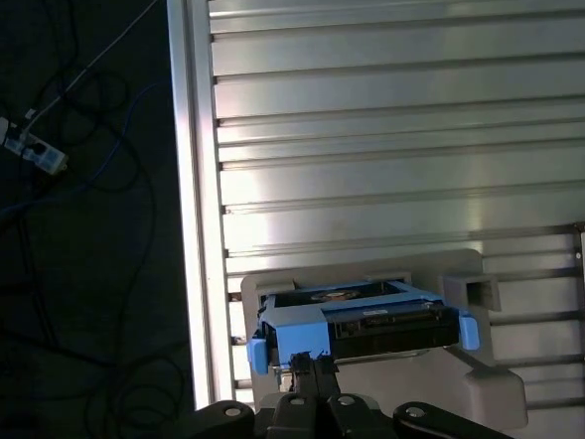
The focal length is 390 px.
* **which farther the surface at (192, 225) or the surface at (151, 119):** surface at (151, 119)
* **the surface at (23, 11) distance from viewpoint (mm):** 1182
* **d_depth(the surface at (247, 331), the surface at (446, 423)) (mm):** 244
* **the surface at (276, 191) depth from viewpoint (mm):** 358
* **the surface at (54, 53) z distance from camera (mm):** 1178
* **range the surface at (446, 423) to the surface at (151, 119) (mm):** 1230
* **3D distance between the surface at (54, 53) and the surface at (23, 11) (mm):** 159
